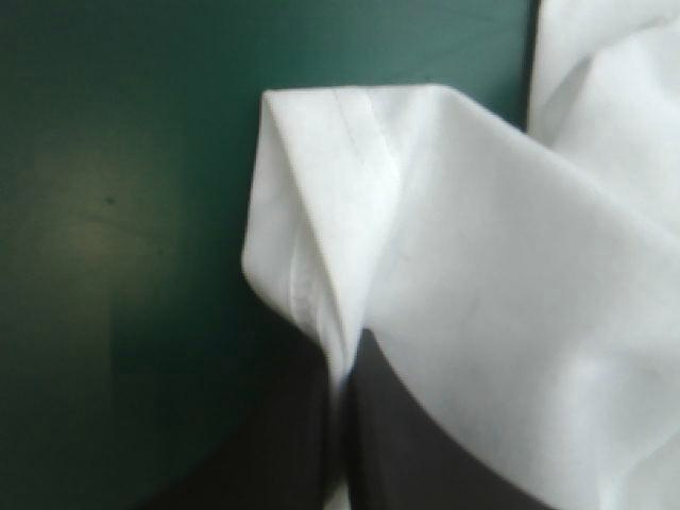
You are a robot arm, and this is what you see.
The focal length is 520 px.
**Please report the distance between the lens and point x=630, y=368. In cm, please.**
Approximately 11.9 centimeters.

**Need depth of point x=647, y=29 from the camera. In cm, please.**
Point x=647, y=29 sits about 11.2 centimeters away.

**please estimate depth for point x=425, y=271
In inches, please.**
That's 4.7 inches.

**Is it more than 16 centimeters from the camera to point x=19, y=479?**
nope

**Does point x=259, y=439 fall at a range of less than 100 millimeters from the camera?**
yep

